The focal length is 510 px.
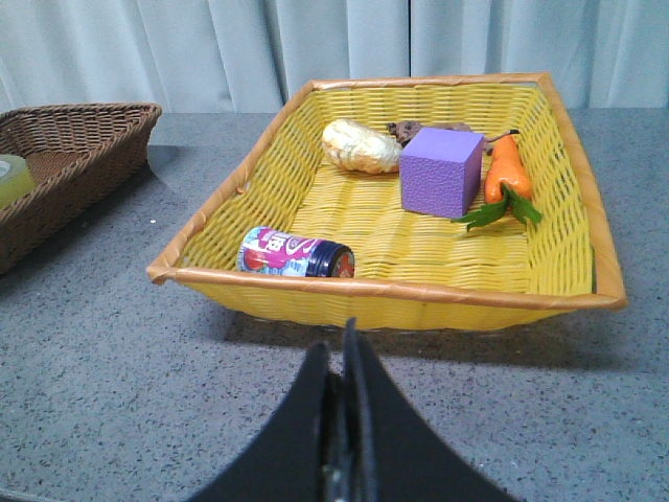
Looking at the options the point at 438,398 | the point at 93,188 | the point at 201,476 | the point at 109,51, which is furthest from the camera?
the point at 109,51

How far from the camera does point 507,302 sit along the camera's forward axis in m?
0.29

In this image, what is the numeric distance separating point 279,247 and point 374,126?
30.6 centimetres

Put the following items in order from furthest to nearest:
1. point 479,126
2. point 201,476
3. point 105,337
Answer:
point 479,126 → point 105,337 → point 201,476

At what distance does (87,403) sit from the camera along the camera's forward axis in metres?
0.34

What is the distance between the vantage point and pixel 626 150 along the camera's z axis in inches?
22.78

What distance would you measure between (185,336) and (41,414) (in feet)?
0.33

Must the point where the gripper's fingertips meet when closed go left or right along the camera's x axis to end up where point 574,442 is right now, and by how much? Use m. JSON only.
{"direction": "right", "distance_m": 0.129}

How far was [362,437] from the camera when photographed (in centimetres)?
7.7

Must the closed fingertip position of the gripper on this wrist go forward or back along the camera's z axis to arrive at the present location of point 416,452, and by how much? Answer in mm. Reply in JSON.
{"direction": "back", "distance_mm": 45}

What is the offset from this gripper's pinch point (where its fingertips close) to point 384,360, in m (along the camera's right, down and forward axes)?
(0.032, 0.049, 0.229)

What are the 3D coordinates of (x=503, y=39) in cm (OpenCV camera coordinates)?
(22.8, -26.4, 68.7)

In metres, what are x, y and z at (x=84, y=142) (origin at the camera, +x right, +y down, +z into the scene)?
(-0.329, -0.128, 0.692)

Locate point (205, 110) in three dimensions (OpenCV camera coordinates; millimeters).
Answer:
(-204, -208, 837)

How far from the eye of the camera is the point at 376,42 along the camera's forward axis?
0.71 m

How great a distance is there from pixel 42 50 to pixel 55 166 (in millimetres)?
317

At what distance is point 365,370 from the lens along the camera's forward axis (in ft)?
0.32

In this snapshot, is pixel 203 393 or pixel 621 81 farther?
pixel 621 81

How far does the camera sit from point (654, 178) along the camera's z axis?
0.52 meters

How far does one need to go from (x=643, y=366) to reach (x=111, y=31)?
82.9cm

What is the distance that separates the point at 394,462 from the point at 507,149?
0.48 meters

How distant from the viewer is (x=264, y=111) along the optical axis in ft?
2.65

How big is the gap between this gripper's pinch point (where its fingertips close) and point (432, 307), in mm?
203

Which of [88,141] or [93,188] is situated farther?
[88,141]

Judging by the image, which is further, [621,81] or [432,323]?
[621,81]

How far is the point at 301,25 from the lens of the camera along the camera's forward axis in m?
0.73

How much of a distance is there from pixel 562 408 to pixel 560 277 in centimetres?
8.4
